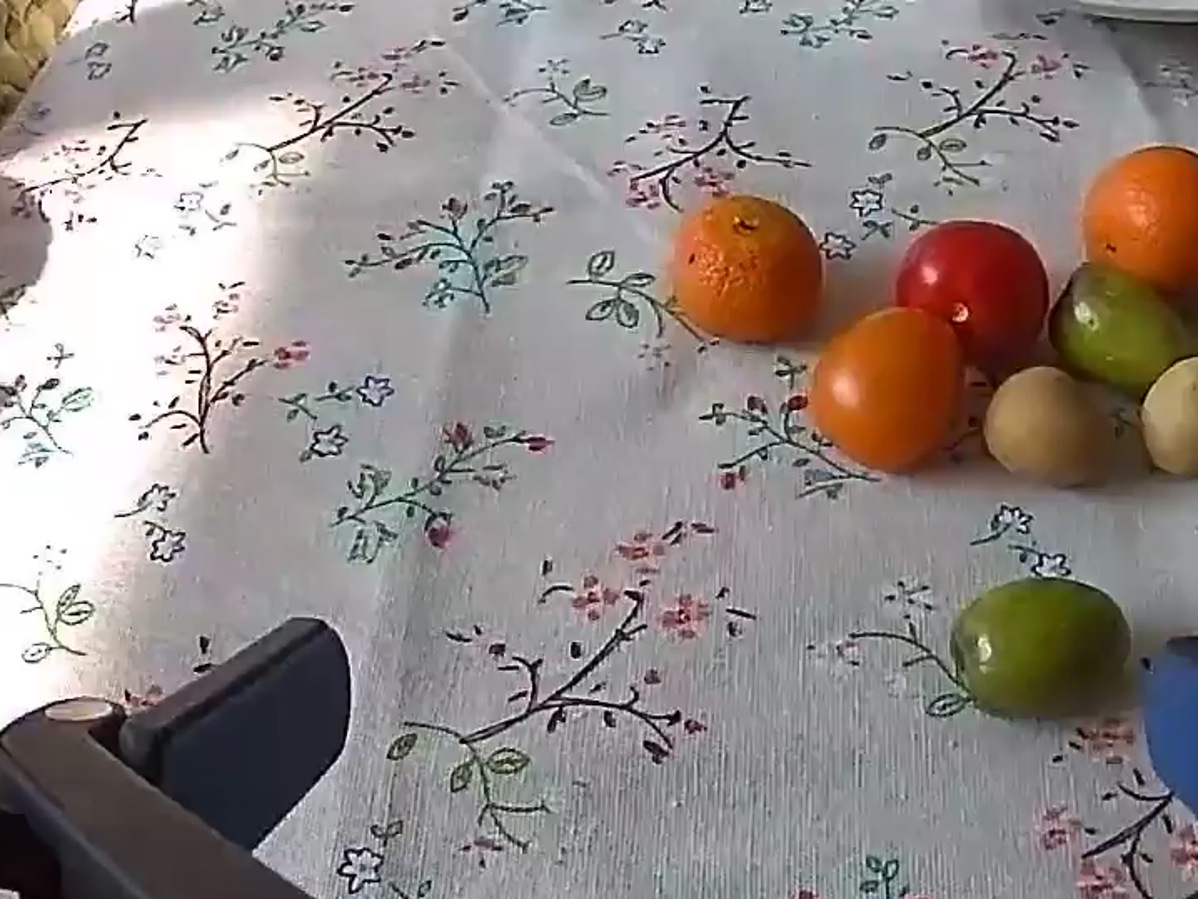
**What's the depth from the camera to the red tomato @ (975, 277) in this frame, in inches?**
Around 11.1 inches.

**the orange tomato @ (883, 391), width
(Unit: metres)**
Around 0.034 metres, I'd say.

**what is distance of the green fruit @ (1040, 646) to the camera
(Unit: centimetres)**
Estimated at 22.4 centimetres.

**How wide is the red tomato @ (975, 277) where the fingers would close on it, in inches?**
Roughly 1.4 inches.

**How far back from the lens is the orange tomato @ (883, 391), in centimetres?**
Roughly 26.8 centimetres.

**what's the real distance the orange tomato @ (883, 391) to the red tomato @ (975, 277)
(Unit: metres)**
I'd say 0.037 metres.

